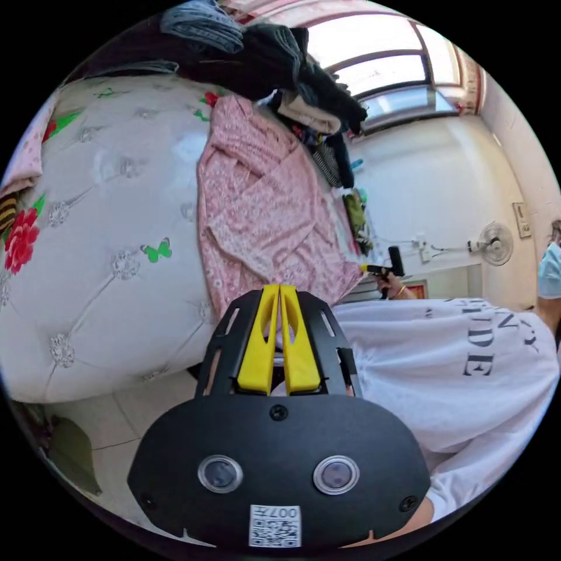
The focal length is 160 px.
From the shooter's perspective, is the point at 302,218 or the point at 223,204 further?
the point at 302,218

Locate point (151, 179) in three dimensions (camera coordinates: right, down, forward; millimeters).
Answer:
(-192, -155, 163)

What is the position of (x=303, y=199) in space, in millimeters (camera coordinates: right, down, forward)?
(65, -269, 474)

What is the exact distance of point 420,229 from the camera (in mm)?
1496

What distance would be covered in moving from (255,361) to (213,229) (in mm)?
208

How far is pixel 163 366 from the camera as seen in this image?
161 mm

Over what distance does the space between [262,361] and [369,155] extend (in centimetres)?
262.2

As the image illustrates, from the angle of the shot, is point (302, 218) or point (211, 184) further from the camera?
point (302, 218)

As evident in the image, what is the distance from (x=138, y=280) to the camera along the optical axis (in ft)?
0.483

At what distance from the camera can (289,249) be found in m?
0.365

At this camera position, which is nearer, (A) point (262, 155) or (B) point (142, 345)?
(B) point (142, 345)

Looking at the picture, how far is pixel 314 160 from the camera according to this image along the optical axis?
73.3 cm

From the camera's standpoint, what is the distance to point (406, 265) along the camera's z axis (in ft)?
5.526

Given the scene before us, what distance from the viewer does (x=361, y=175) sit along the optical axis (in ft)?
5.851

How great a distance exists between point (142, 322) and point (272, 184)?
378 millimetres

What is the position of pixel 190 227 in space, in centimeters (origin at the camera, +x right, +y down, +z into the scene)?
(-13.6, -8.5, 21.2)

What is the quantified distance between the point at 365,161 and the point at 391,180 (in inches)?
17.50

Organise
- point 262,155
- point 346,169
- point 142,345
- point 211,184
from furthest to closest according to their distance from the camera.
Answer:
point 346,169 → point 262,155 → point 211,184 → point 142,345

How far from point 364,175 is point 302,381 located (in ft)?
8.254

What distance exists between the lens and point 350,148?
170.6 cm

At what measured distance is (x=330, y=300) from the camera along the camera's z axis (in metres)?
0.534

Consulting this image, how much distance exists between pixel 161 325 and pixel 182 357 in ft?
0.173

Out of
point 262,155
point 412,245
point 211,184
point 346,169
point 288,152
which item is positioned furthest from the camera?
point 412,245
